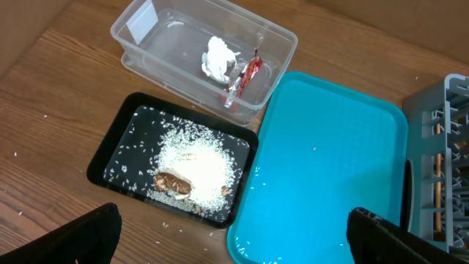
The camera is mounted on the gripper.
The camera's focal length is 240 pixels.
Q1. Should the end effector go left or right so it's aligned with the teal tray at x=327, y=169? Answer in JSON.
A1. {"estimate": "right"}

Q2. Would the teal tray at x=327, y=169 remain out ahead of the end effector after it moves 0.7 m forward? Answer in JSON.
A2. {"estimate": false}

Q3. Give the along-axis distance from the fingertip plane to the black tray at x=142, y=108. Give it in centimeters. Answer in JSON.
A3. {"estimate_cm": 38.2}

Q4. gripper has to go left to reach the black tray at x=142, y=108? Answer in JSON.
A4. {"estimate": true}

